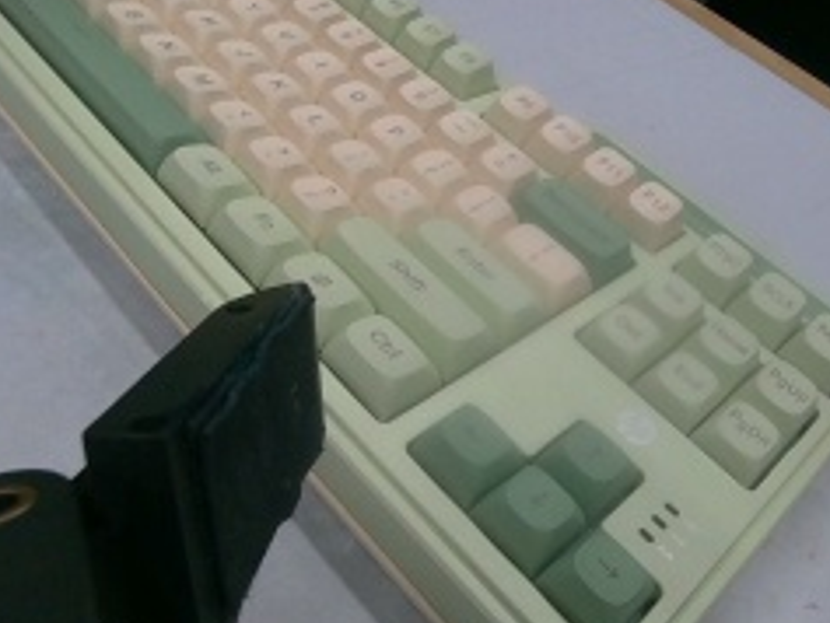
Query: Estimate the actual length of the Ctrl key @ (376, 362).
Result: Approx. 2.3cm
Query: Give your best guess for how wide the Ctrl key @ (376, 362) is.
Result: Approx. 1.6cm
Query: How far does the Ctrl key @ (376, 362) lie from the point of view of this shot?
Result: Approx. 16.5cm
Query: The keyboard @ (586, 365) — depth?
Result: Approx. 19.1cm
